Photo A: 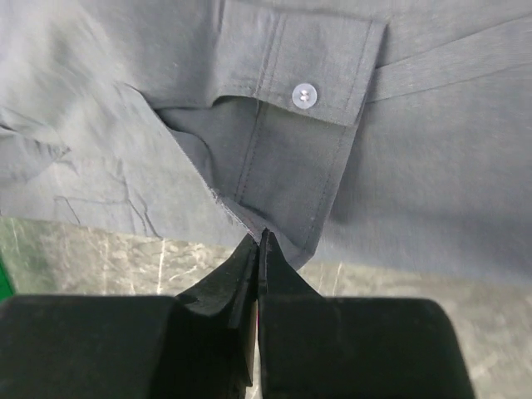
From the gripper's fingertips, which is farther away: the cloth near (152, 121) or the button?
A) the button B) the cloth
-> B
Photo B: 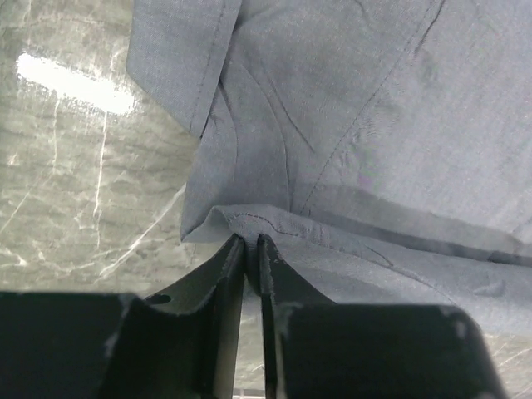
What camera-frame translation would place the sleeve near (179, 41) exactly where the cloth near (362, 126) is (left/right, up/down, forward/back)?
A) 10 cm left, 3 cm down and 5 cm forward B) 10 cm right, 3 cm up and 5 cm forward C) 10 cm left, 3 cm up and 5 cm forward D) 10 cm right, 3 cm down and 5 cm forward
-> D
